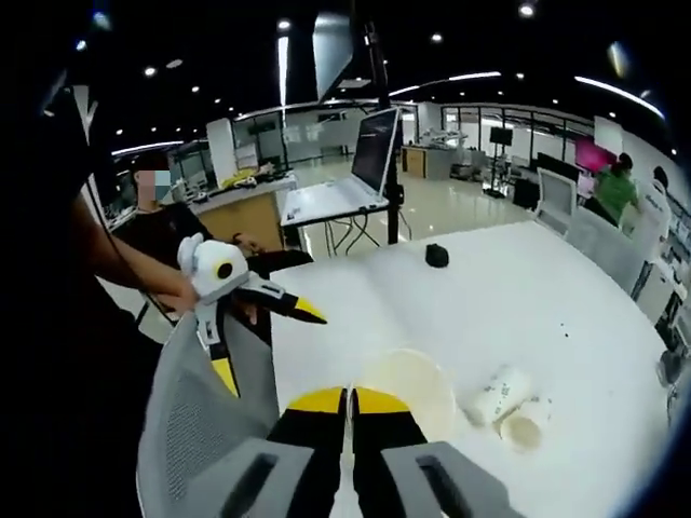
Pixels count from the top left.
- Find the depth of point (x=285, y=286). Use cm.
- around 55 cm
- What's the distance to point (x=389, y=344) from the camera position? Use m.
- around 0.39 m
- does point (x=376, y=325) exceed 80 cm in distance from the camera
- no
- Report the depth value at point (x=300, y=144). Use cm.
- around 501 cm
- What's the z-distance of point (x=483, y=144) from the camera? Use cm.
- around 419 cm
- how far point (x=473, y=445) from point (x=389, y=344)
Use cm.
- around 23 cm
